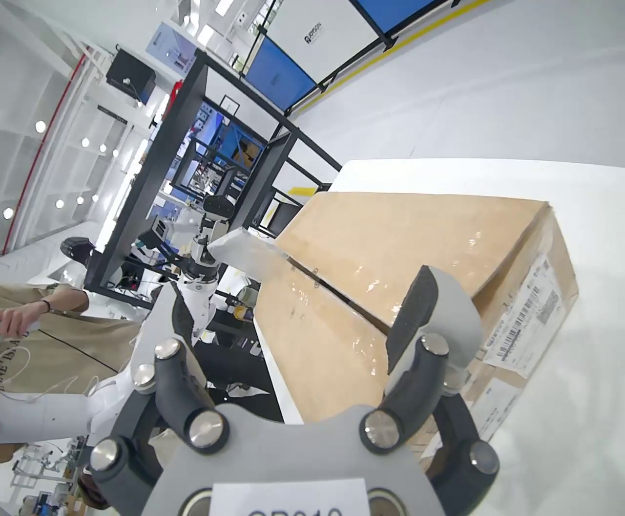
Prompt: Is the point at (50, 409) more in the foreground than the point at (346, 16)?
Response: yes

Prompt: What's the spatial distance between the point at (333, 57) and the point at (50, 409)?
Response: 368 centimeters

Prompt: Which of the point at (437, 36) and the point at (545, 441) is the camera farther from?
Response: the point at (437, 36)

Prompt: Distance of the point at (333, 57) from camera < 590 centimeters?
Response: yes

Prompt: Looking at this photo, what's the depth of the point at (182, 88)?
Response: 65 centimeters

Prompt: Checking: how far is the point at (327, 30) from my camera right now?
Response: 240 centimeters

Prompt: Next, the distance between the point at (346, 16) and the point at (327, 30).
Response: 30 centimeters

